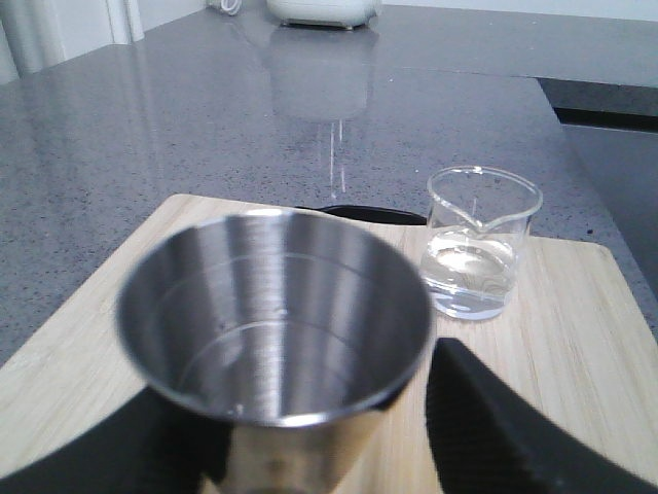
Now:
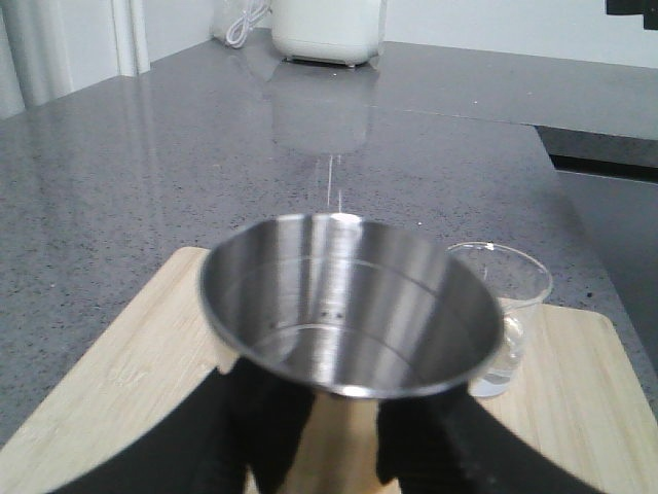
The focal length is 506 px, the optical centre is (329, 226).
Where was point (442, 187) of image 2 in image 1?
[441, 137]
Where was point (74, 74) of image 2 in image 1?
[67, 43]
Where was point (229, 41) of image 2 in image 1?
[224, 8]
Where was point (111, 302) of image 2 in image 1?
[105, 248]
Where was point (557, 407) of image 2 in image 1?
[553, 328]
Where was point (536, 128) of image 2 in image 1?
[538, 80]
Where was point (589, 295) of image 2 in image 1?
[590, 232]
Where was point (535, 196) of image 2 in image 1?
[536, 142]
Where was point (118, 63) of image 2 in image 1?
[112, 32]
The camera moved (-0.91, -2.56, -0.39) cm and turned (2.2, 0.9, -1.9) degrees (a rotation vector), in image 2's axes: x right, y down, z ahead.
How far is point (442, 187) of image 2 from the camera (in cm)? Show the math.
Match in image 1: (441, 137)
Lens distortion: small
With the camera's turn undone = (441, 137) rotated by (-2.2, -0.9, 1.9) degrees = (435, 161)
Parallax in y = 161 − 187 = -26 px
Pixels from centre = 161 − 226 = -65 px
Depth = (focal length × move down − pixels from centre × move ahead) / parallax = (506 × (-2.56) − (-65) × (-0.39)) / (-26) = (-1295.36 − 25.35) / (-26) = -1320.71 / (-26) = 50.8 cm
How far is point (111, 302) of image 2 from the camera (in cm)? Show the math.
Match in image 1: (105, 248)
Lens distortion: small
With the camera's turn undone = (105, 248) rotated by (-2.2, -0.9, 1.9) degrees = (94, 260)
Parallax in y = 260 − 302 = -42 px
Pixels from centre = 260 − 226 = 34 px
Depth = (focal length × move down − pixels from centre × move ahead) / parallax = (506 × (-2.56) − 34 × (-0.39)) / (-42) = (-1295.36 − (-13.26)) / (-42) = -1282.1 / (-42) = 30.5 cm
